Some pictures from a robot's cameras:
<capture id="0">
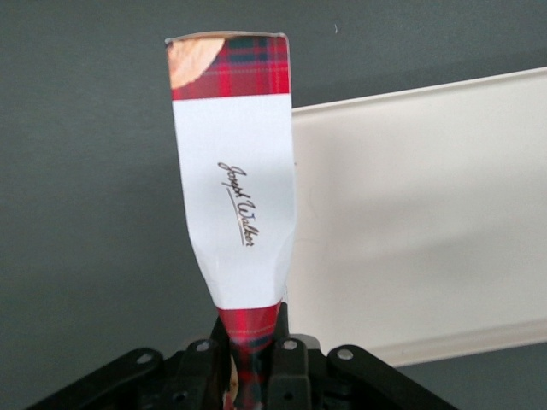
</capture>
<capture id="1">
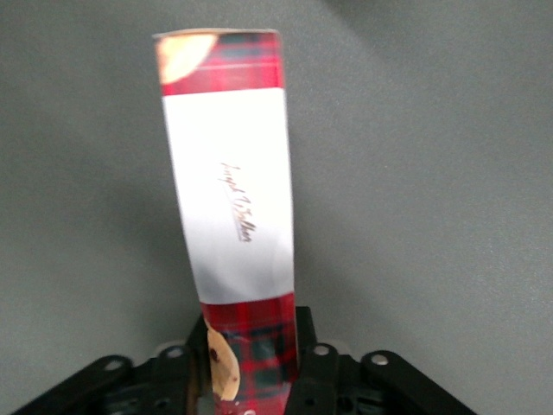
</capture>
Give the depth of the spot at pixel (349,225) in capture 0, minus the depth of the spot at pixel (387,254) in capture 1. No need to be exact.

5 in

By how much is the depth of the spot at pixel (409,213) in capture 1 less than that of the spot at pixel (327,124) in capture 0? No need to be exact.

4 in

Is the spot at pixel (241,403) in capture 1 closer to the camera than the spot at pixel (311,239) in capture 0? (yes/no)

yes

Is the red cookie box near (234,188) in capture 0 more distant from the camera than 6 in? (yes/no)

no

